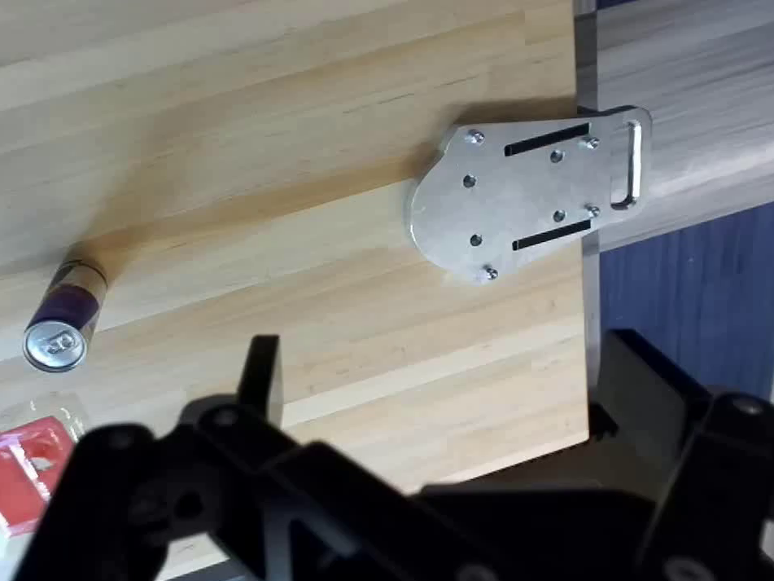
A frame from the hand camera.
The real-world width of the silver plate at (527, 182) is close to 15.8 cm.
The distance separating the silver plate at (527, 182) and the can at (57, 336) is roughly 49.7 cm.
From the viewpoint of this photo, the can at (57, 336) is 49.5 cm away.
The camera sees the silver plate at (527, 182) at a depth of 65.5 cm.
